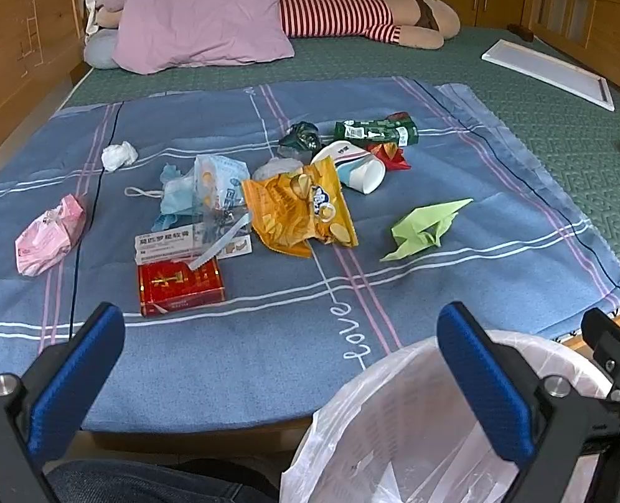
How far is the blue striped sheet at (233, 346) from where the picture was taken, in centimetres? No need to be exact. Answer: 36
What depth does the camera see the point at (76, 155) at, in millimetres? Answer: 574
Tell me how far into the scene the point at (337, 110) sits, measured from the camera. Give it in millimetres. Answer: 700
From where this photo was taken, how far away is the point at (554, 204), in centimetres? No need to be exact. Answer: 52
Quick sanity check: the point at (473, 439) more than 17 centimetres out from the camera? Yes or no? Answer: Yes.
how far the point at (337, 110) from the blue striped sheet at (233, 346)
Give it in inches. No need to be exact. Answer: 20
